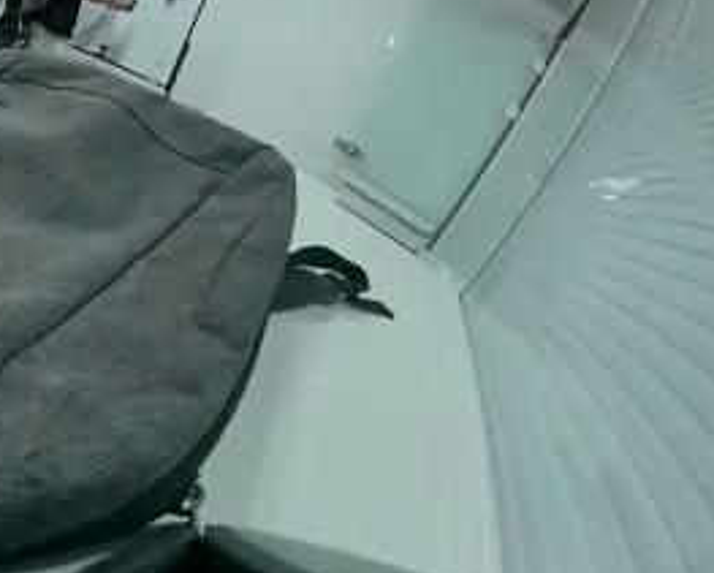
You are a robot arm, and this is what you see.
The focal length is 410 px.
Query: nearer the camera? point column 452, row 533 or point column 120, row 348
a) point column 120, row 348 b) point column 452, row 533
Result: a
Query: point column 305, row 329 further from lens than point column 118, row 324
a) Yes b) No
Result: a
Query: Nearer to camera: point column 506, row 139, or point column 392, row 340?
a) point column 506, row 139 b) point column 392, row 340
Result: b
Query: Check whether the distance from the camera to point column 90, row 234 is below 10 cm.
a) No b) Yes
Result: a
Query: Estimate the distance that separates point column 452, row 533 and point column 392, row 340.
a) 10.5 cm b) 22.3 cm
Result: b
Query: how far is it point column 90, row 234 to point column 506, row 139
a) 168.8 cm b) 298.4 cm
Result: b
